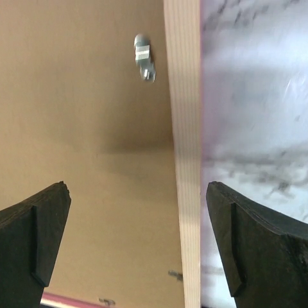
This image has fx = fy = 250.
Query: What's the distance from my viewpoint to the board at pixel (x=57, y=96) (metres)?
Result: 0.169 m
Query: Does point (x=48, y=40) appear closer to the camera than point (x=77, y=148) in this picture? Reply YES or NO.
Result: YES
Query: What's the depth to point (x=209, y=17) (metres)?
Result: 0.122 m
Query: Relative to the camera, is point (x=264, y=64) farther off than point (x=88, y=120)? Reply YES or NO.
Result: NO
Query: Using depth, how far is point (x=209, y=17) from the board at pixel (x=57, y=96) (metres)?
Result: 0.107 m
